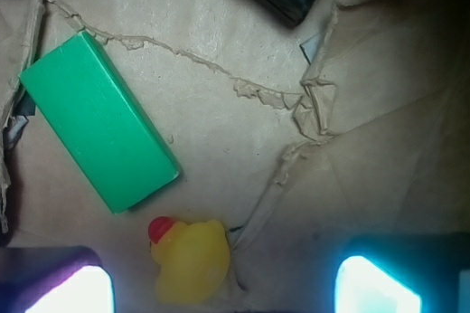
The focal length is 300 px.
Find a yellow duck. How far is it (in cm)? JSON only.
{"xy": [192, 252], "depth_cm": 10.4}
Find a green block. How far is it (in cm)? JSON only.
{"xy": [79, 91], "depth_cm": 10.3}
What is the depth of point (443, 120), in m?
0.107
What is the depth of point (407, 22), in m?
0.104
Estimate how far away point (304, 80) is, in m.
0.112
